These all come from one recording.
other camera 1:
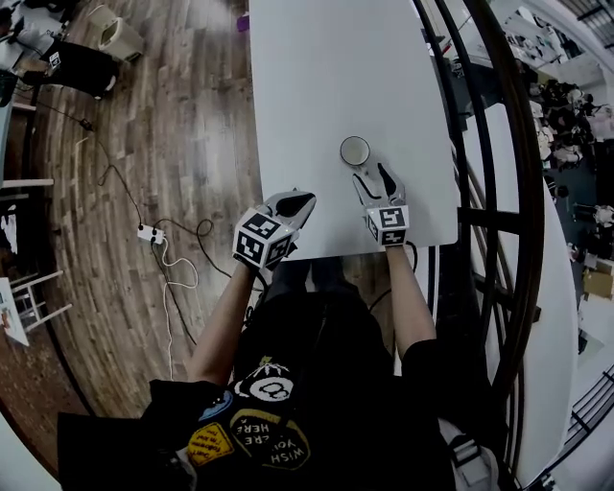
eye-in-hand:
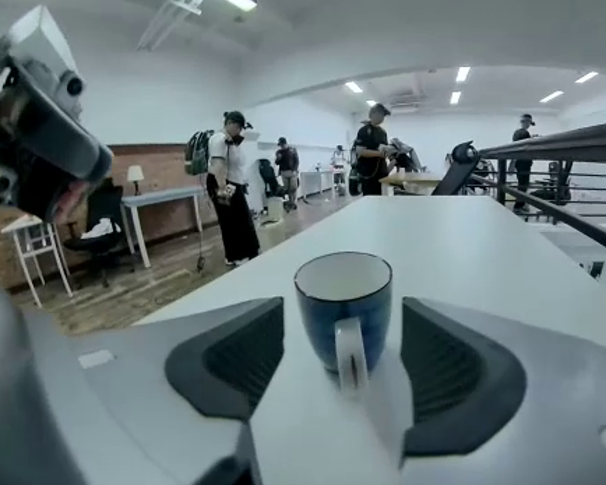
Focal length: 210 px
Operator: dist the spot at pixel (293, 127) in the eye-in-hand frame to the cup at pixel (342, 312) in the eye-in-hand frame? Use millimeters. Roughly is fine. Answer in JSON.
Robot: {"estimate_mm": 5253}
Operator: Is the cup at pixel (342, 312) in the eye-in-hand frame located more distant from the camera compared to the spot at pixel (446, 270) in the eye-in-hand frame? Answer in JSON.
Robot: {"estimate": false}
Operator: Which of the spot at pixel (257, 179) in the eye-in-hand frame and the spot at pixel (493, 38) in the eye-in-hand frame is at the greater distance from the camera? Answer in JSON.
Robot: {"estimate": "spot at pixel (257, 179) in the eye-in-hand frame"}
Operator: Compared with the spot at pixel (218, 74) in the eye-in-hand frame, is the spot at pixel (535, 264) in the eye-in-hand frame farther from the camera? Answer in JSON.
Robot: {"estimate": false}
